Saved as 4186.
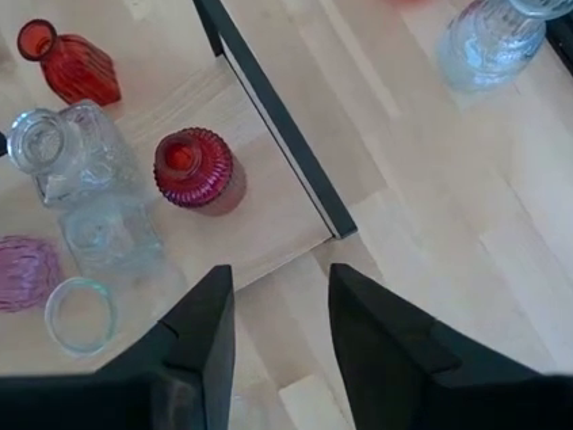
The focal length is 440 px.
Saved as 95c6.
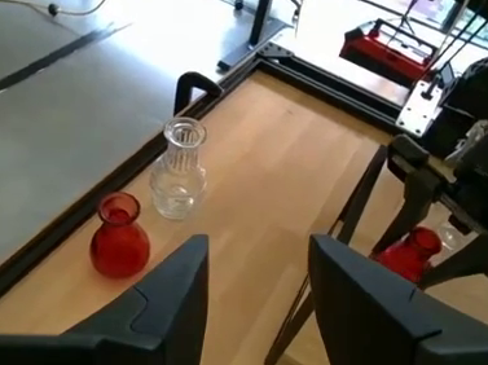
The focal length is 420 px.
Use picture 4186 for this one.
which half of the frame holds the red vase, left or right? Left
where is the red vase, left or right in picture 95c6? Left
